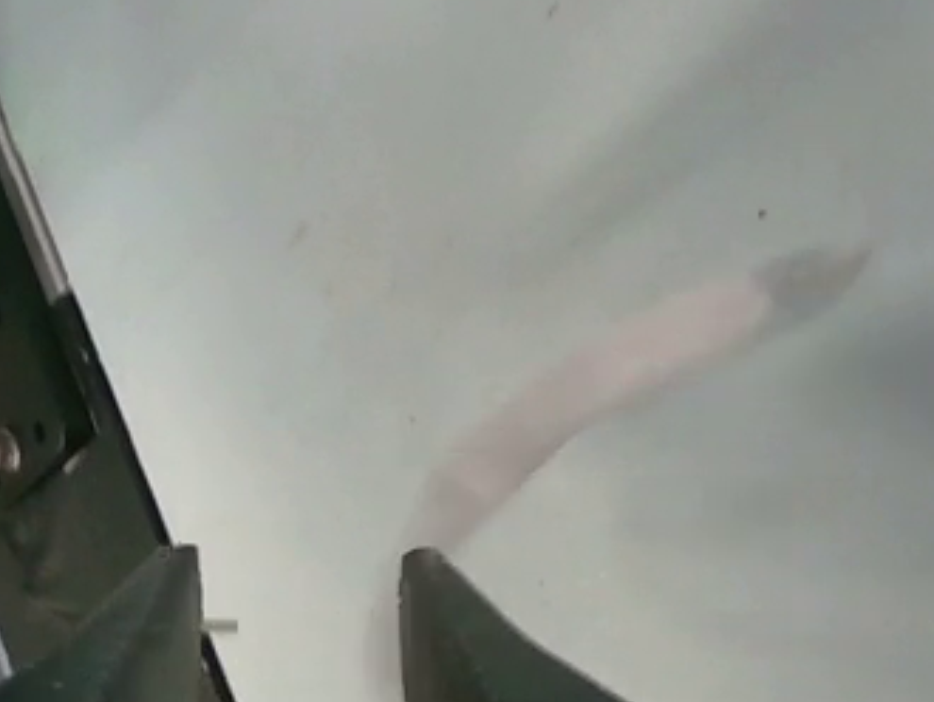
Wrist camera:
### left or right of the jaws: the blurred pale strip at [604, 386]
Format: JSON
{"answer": "right"}

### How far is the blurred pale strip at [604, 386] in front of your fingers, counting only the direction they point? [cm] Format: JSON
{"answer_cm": 4.9}

